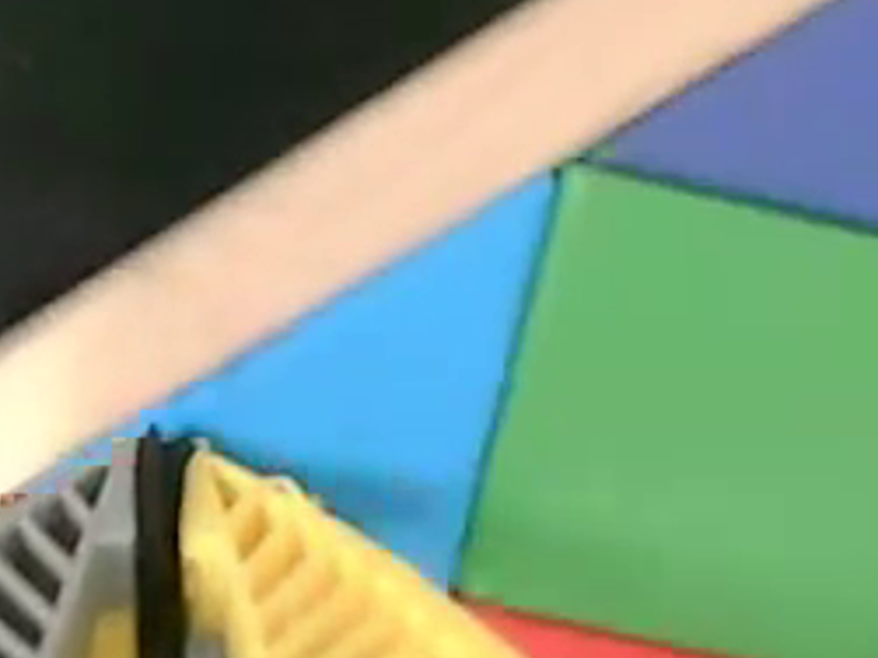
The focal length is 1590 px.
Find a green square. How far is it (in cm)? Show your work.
Pixel: (743, 400)
Edges: (683, 646), (790, 218)
Apparent size = √((790 − 683)² + (646 − 218)²) = 441 px
Real size ≈ 3.6 cm
Distance from the camera = focal length × real size ÷ apparent size = 1590 × 3.6 ÷ 441 = 13.0 cm
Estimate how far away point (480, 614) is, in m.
0.131
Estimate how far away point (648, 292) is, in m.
0.126
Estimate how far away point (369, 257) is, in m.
0.125
